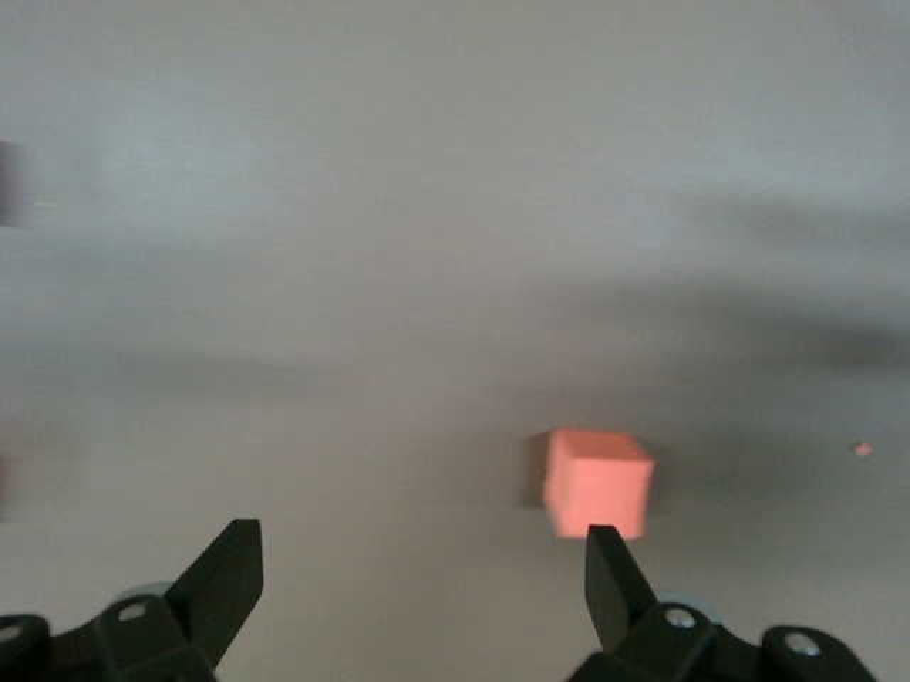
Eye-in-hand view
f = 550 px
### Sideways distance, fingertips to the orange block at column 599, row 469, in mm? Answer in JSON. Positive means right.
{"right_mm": 113}

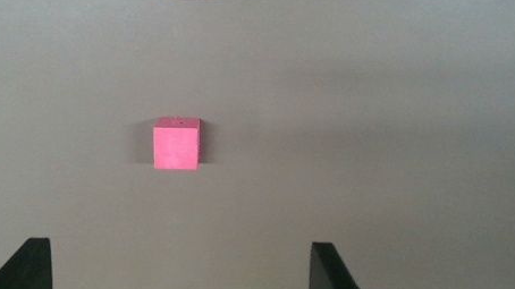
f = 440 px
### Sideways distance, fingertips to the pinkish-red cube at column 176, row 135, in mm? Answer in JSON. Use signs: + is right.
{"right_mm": -35}

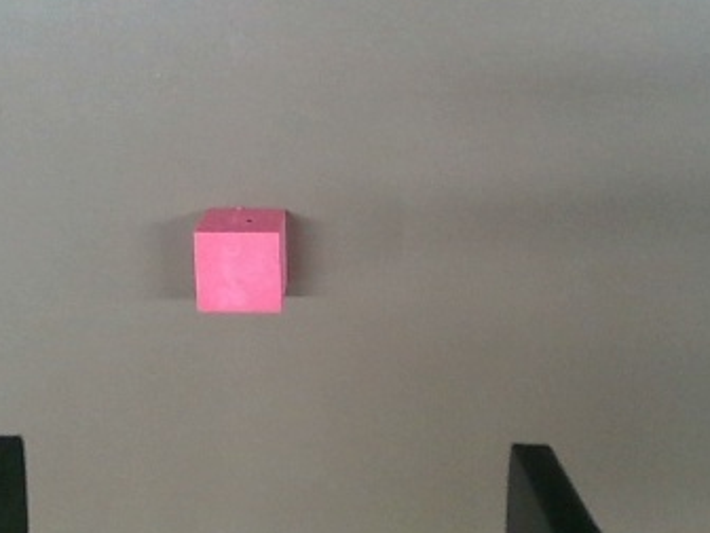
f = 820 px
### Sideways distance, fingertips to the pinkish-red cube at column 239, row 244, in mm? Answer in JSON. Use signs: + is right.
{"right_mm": -45}

